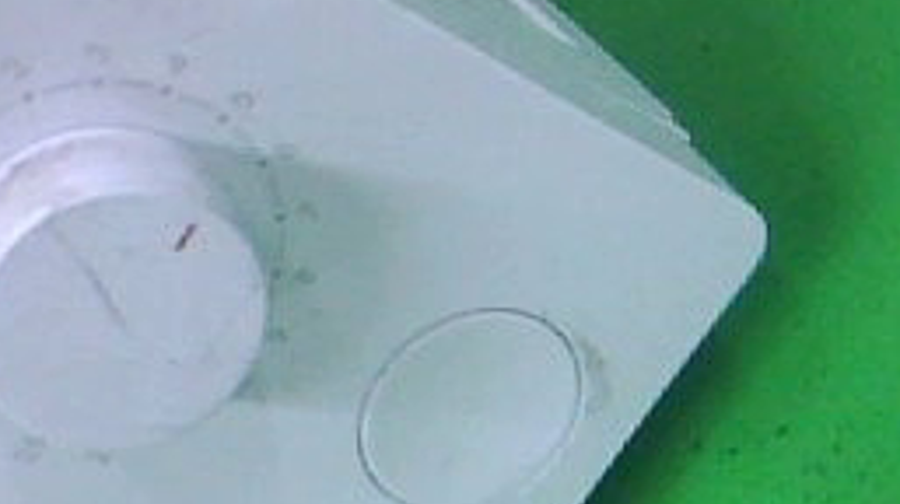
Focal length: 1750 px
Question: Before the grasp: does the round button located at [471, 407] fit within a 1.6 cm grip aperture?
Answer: No.

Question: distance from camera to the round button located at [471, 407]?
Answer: Around 25.0 cm.

